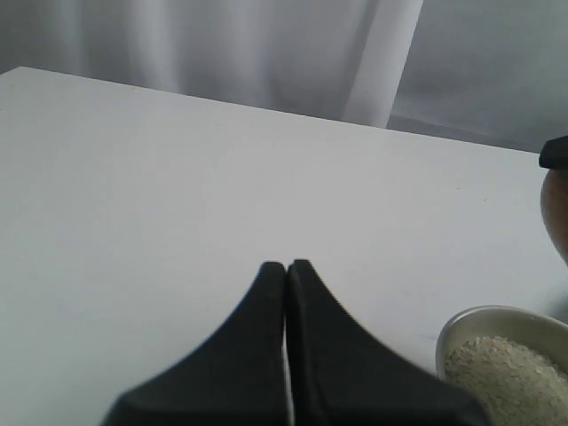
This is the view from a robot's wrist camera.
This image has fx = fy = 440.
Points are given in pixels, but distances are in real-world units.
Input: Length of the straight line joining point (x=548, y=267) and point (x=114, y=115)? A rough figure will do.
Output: Approximately 0.53m.
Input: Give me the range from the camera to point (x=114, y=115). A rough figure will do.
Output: 0.59m.
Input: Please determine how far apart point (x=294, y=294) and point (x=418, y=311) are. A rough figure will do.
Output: Just about 0.29m.
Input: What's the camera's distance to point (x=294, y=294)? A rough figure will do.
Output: It's roughly 0.10m from the lens.
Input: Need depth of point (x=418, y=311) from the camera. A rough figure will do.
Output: Somewhere near 0.36m.
